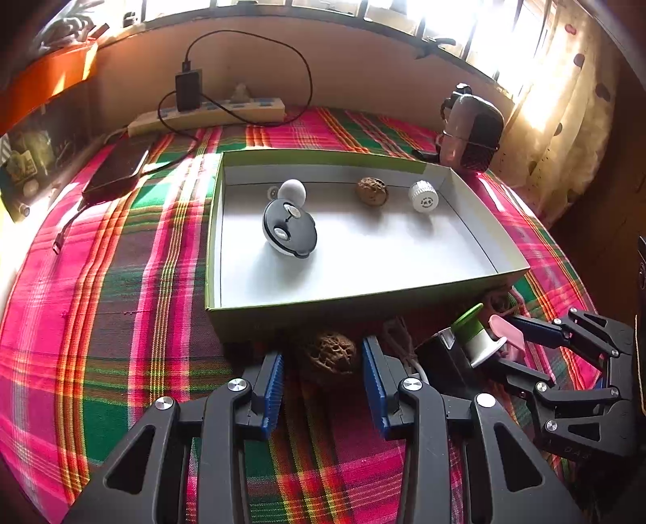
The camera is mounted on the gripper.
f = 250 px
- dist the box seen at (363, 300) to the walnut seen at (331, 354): 1.2 inches
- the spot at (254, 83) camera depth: 13.9 inches
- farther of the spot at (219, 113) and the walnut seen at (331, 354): the spot at (219, 113)
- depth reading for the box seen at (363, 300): 4.5 inches
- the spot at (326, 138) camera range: 12.0 inches
